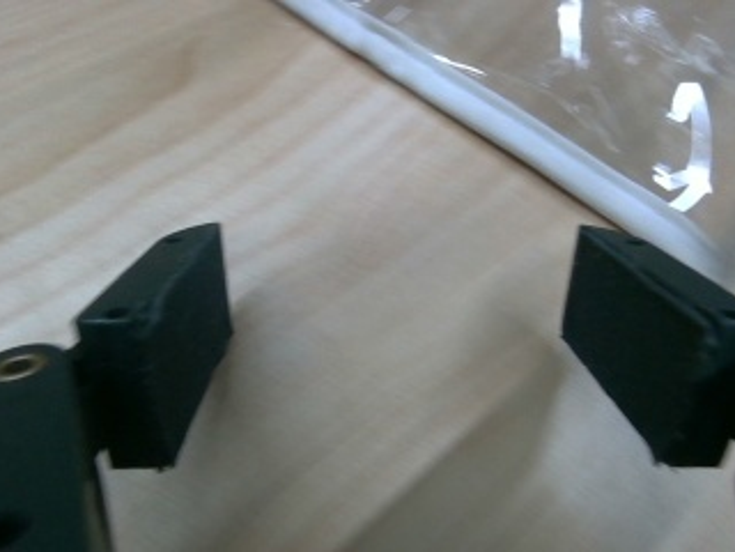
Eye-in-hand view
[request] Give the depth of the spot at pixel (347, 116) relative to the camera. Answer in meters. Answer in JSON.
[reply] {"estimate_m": 0.140}
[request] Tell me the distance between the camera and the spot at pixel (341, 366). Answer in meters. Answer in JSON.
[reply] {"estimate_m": 0.110}
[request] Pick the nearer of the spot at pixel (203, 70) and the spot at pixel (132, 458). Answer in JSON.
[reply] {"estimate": "spot at pixel (132, 458)"}
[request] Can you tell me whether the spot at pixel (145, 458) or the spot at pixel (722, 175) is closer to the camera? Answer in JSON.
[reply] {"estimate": "spot at pixel (145, 458)"}
